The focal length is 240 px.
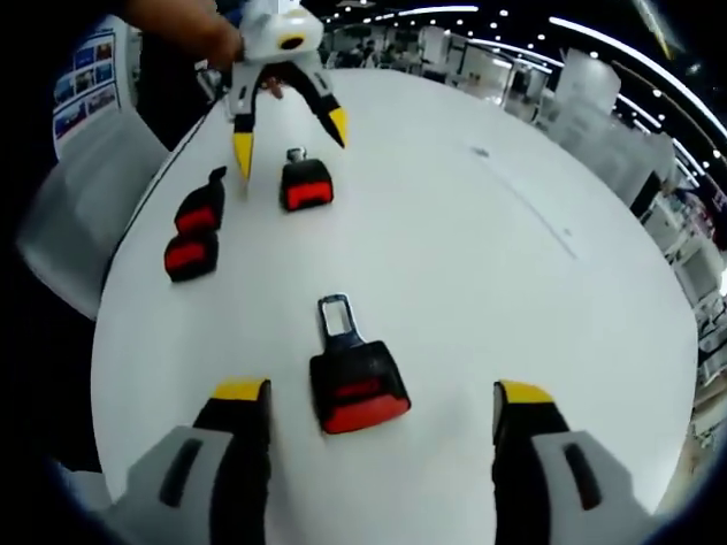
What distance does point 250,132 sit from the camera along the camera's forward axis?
196mm

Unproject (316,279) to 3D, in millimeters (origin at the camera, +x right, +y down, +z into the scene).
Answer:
(-36, 6, 188)

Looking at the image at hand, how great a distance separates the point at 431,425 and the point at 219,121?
2.495ft

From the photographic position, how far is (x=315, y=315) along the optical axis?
17.0 cm

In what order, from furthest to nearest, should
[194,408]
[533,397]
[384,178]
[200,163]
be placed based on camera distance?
[200,163] → [384,178] → [194,408] → [533,397]

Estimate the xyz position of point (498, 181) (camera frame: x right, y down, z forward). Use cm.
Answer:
(20.3, -14.0, 31.0)

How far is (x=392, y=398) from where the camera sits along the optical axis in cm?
11.2

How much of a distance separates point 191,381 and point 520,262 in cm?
30.9

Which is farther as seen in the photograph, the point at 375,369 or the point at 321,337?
the point at 321,337

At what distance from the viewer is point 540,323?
0.561ft

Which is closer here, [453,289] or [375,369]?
[375,369]

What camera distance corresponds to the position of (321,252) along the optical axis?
205mm

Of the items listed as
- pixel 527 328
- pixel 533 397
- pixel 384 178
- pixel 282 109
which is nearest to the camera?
pixel 533 397

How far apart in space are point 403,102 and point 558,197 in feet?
1.570

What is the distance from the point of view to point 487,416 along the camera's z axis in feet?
0.421

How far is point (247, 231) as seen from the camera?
21.8 cm

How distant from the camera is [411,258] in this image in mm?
206

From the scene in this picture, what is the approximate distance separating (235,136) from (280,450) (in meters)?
0.267

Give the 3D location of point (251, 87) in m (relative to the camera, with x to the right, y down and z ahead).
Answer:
(-0.116, -0.189, 0.176)

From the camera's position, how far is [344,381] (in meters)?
0.118

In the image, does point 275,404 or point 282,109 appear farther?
point 282,109

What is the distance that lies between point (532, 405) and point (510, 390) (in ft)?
0.050

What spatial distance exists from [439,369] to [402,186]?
20.6 centimetres
